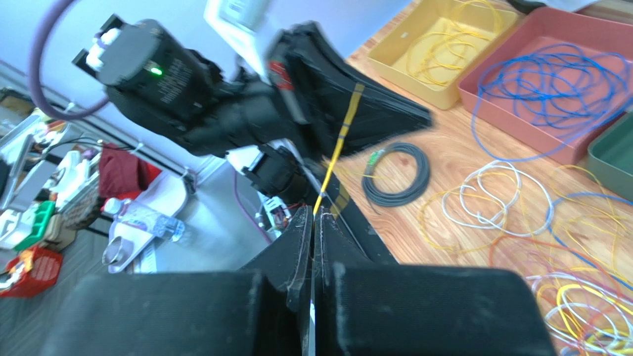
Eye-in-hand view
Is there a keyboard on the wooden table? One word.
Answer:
No
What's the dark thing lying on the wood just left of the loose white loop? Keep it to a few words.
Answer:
A coiled black cable
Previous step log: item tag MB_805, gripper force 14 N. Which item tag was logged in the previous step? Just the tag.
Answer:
MB_805
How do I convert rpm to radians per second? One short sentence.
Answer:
Multiply the rpm by 2π and divide by 60.
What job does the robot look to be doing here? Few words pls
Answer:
Sorting cables by colour
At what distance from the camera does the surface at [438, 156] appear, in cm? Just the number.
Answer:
53.9
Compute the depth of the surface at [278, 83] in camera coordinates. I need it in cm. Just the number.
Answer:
21.5
